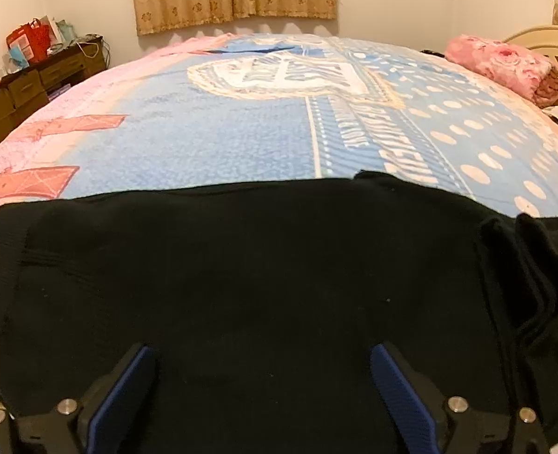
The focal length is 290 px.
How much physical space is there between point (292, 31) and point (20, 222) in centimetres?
227.1

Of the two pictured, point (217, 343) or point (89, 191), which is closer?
point (217, 343)

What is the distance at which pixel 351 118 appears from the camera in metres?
0.275

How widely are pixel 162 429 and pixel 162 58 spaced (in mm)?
696

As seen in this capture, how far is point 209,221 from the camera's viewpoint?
130 millimetres

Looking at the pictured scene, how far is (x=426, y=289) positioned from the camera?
114mm

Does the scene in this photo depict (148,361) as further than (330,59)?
No

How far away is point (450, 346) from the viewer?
0.096 meters

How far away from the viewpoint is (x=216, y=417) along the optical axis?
7.6 centimetres

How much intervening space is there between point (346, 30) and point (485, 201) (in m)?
2.212

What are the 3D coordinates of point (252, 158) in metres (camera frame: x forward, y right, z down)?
(0.214, -0.020, -0.053)

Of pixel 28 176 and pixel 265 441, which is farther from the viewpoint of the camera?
pixel 28 176

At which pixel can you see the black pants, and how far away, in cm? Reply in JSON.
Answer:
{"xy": [222, 311], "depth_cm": 10.4}

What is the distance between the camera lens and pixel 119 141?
9.68 inches

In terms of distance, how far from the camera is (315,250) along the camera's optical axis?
122 mm

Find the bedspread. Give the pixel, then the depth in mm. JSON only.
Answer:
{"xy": [222, 145], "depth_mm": 231}

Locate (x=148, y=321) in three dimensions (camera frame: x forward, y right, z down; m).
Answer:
(0.099, -0.052, 0.037)

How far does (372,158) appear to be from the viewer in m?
0.212

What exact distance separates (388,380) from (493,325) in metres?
0.070
